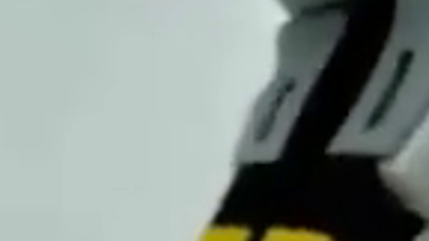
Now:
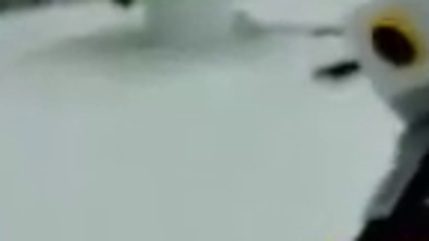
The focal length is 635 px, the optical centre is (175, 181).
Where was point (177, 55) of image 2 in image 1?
out of view
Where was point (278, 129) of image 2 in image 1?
[108, 40]
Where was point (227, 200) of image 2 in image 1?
[45, 152]
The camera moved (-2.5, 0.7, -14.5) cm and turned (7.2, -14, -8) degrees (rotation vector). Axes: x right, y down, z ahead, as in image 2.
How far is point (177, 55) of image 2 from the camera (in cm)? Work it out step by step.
Same point in image 1: out of view, so can't triangulate
Estimated depth ≈ 90.5 cm
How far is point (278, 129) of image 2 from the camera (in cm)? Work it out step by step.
Same point in image 1: (108, 40)
Lens distortion: small
Without the rotation = (108, 40) rotated by (-7.2, 14, 8) degrees = (278, 124)
Disparity in y = 124 - 129 = -5 px, too small to triangulate
Estimated depth ≈ 58.7 cm
